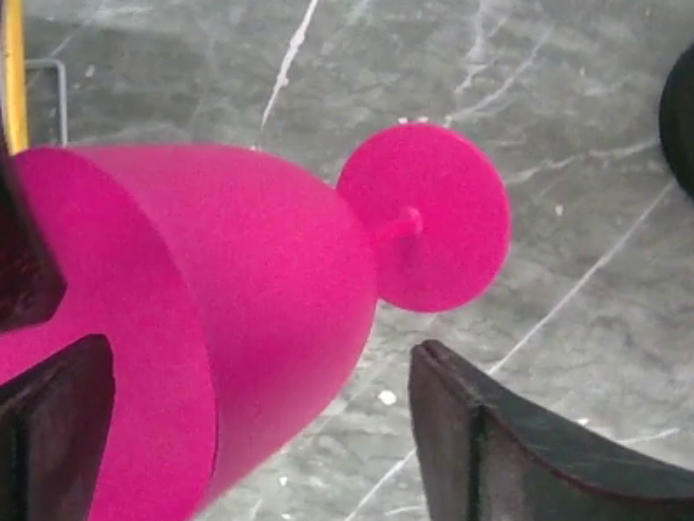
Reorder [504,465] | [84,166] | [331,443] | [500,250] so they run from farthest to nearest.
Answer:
[331,443] → [500,250] → [84,166] → [504,465]

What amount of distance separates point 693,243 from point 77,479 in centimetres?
33.3

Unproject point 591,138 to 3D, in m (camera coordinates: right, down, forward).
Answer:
(0.127, -0.063, 0.370)

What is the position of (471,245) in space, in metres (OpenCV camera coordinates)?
(0.046, -0.005, 0.262)

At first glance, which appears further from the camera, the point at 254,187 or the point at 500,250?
the point at 500,250

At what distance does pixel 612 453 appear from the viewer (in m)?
0.09

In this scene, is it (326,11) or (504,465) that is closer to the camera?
(504,465)

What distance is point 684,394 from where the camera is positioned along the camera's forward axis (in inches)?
14.07

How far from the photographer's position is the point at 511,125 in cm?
37.0

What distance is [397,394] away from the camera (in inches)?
13.94

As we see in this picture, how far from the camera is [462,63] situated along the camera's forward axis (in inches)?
14.69

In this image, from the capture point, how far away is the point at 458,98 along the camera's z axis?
0.37m

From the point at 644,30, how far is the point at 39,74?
327 mm

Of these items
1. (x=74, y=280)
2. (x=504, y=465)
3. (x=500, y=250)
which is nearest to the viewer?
(x=504, y=465)

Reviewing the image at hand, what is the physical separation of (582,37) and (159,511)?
0.33 metres

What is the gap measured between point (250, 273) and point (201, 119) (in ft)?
0.84

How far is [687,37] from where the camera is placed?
0.38 metres

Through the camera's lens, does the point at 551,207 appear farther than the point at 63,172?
Yes

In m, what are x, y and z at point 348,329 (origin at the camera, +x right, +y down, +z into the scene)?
(0.000, 0.017, 0.165)

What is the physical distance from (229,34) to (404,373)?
0.672 feet

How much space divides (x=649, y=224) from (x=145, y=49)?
0.927ft

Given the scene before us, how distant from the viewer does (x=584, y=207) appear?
366mm

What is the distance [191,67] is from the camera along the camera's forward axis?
37.0cm
